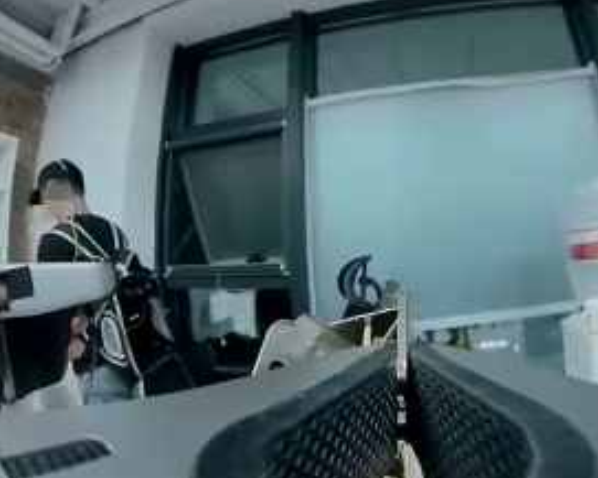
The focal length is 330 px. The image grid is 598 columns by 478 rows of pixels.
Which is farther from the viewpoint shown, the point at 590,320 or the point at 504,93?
the point at 504,93

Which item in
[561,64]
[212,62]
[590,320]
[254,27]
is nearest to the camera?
[590,320]

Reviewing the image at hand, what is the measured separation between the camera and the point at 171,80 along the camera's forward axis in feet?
6.79

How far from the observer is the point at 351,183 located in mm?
1653

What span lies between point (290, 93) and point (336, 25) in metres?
0.56

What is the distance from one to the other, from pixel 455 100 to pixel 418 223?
66.1 centimetres

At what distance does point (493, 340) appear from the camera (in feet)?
4.81

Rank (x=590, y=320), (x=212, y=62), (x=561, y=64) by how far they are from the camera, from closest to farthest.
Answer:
(x=590, y=320)
(x=561, y=64)
(x=212, y=62)

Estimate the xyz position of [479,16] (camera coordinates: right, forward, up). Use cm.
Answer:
(95.1, 141.3, 126.0)

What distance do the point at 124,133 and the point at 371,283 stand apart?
1.60 metres

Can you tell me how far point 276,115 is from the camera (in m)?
1.74

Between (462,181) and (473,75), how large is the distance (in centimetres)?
61.8

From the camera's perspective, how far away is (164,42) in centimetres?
200.9

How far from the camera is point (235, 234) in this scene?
6.687 feet

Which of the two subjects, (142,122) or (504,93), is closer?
(504,93)

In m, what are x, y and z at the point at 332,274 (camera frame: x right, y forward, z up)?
(0.160, 1.695, -0.177)

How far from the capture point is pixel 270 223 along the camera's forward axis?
192.2 centimetres

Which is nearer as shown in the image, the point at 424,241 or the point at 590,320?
the point at 590,320

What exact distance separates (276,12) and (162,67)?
821 mm

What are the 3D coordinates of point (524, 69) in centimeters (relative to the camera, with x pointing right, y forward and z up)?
(114.6, 132.6, 89.3)

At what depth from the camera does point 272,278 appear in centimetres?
173.9

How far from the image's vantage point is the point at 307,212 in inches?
67.06

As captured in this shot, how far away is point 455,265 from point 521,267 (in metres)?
0.32
